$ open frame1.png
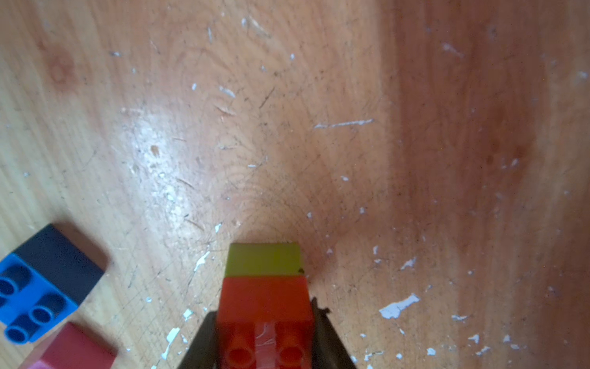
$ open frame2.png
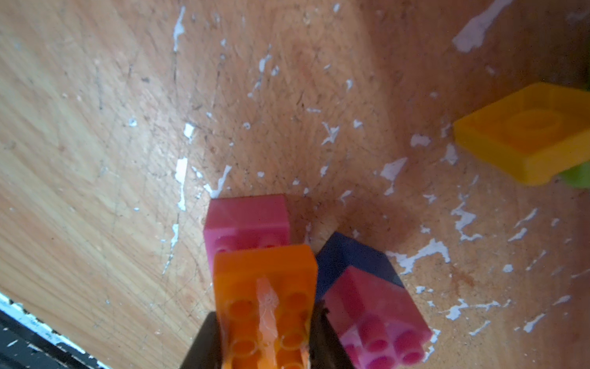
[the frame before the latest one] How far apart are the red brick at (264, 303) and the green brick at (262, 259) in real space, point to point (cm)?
My estimate is 2.2 centimetres.
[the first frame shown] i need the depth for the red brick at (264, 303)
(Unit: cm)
Maybe 8.7 centimetres.
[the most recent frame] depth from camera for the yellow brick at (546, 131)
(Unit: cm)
It's roughly 8.7 centimetres from the lens.
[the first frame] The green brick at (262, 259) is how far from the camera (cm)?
The green brick at (262, 259) sits about 10.8 centimetres away.
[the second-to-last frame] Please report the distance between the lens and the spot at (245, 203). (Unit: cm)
11.1 centimetres from the camera.
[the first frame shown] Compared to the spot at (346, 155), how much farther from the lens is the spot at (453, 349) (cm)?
Something like 4.7 centimetres.
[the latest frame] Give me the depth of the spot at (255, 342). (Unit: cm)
Somewhere near 8.3 centimetres.
